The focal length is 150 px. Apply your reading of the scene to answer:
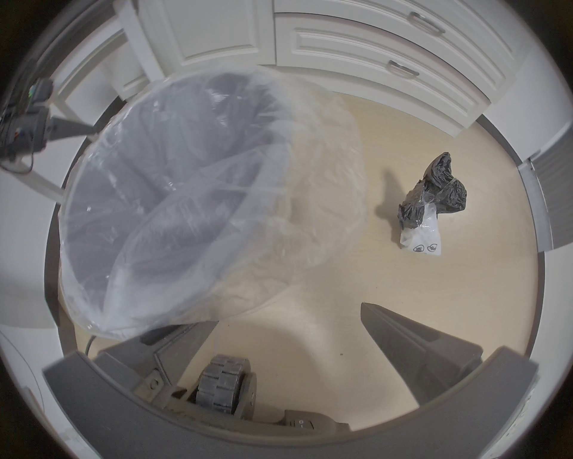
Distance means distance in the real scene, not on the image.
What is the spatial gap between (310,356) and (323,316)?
0.085m

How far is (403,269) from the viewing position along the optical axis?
28.1 centimetres

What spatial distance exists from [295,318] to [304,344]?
0.185ft

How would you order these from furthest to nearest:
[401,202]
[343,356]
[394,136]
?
1. [394,136]
2. [401,202]
3. [343,356]

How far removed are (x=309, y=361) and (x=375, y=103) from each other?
0.787 m

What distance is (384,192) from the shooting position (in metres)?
0.327

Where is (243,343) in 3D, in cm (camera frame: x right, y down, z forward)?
(-8.2, 21.5, 24.8)

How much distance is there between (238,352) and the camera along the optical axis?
0.798 ft

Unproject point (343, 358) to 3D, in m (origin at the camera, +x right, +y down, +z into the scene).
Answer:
(0.109, 0.250, 0.238)

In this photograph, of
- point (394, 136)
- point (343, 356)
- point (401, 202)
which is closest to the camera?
point (343, 356)

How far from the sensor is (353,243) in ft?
0.974

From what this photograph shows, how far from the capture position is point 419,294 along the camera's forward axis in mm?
265

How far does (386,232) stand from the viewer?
303 millimetres

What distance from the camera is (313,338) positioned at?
0.251 metres

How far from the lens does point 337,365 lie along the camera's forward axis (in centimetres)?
23.5

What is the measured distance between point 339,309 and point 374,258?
12.4 cm

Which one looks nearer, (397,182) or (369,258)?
(369,258)

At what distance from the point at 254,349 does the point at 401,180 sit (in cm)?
51.4

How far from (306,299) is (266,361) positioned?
0.484ft

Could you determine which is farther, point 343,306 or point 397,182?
point 397,182

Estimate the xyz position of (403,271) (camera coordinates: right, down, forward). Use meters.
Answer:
(0.251, 0.090, 0.280)

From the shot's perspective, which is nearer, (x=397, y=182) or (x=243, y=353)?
(x=243, y=353)

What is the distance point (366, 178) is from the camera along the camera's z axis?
1.101ft
